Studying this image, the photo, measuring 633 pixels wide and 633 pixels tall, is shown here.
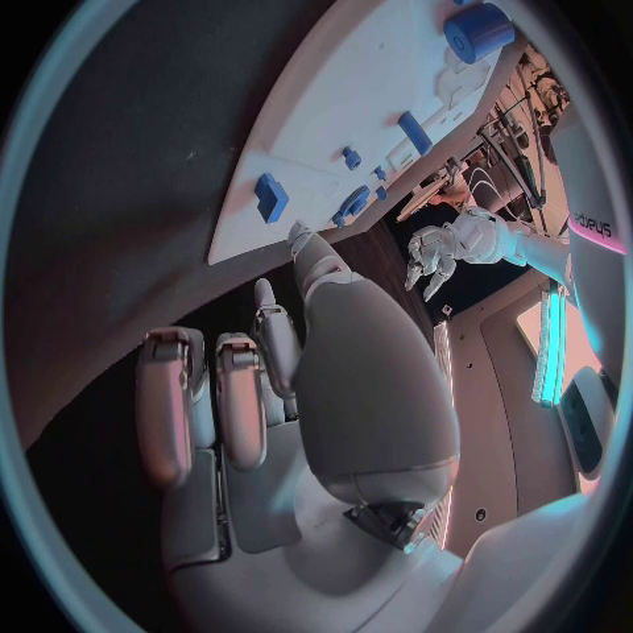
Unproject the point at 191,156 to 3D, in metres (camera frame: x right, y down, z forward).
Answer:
(-0.067, -0.072, 0.070)

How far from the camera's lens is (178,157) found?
65mm

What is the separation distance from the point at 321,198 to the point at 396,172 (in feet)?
0.611

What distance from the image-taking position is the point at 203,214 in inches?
4.50

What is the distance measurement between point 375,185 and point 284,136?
0.893ft

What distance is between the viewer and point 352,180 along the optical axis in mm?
220

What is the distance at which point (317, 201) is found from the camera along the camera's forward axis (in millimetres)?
214

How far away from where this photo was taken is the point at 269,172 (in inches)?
4.61

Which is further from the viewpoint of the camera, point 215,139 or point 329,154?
point 329,154

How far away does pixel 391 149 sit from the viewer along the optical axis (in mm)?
191

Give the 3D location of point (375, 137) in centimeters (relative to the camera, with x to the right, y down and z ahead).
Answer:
(6.7, -15.1, 14.5)

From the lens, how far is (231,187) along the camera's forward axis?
0.354 feet

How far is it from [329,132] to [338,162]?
5.3 cm

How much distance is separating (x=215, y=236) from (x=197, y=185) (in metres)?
0.056

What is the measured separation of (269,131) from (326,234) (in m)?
0.347

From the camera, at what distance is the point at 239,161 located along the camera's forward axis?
95 mm

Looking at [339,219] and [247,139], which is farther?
[339,219]

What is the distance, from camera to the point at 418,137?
11.4 cm

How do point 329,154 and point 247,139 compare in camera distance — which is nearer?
point 247,139

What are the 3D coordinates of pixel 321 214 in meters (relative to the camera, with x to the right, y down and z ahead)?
(0.015, -0.129, 0.263)

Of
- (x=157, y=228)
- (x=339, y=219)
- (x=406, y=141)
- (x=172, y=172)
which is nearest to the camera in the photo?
(x=172, y=172)

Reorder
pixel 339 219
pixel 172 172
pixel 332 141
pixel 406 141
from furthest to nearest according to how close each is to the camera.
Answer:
pixel 339 219 > pixel 406 141 > pixel 332 141 > pixel 172 172

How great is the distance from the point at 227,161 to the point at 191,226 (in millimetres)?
52
